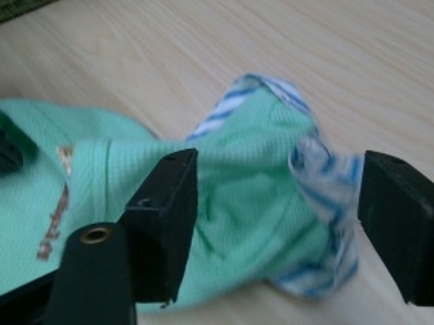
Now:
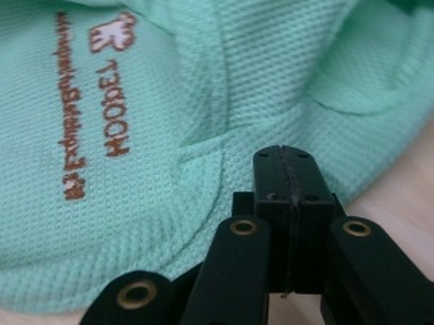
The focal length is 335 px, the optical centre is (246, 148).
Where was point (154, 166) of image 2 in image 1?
hidden
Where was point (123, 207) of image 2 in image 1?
hidden
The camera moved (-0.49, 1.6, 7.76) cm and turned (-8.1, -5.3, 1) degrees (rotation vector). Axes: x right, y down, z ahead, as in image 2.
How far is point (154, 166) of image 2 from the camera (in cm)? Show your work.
Same point in image 1: hidden, so can't triangulate
Depth: about 10.2 cm
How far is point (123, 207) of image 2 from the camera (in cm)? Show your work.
Same point in image 1: hidden, so can't triangulate
Depth: about 9.7 cm
